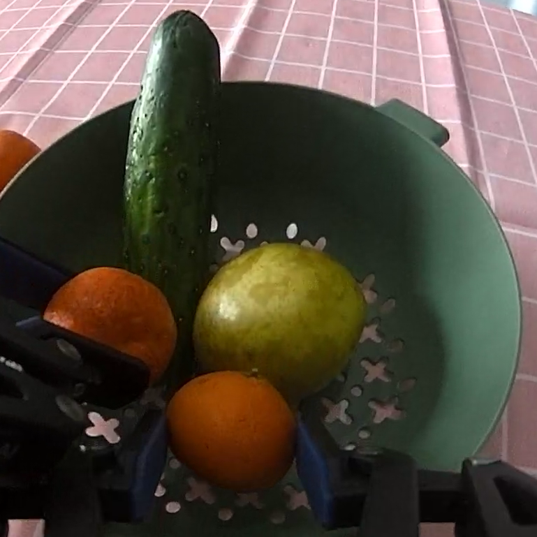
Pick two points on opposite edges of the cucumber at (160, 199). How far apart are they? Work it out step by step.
Physical size ≈ 3.6 cm
Edge pixels: (124, 198), (214, 201)
Apparent size = √((214 - 124)² + (201 - 198)²) = 90 px
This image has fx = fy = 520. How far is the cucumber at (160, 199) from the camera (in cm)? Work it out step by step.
Depth = focal length × physical size / apparent size = 520 × 3.6 / 90 = 20.8 cm
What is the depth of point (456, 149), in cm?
30.5
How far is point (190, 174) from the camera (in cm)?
19.9
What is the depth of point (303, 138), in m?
0.23
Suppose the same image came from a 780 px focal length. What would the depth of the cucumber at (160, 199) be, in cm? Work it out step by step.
Depth = focal length × physical size / apparent size = 780 × 3.6 / 90 = 31.2 cm
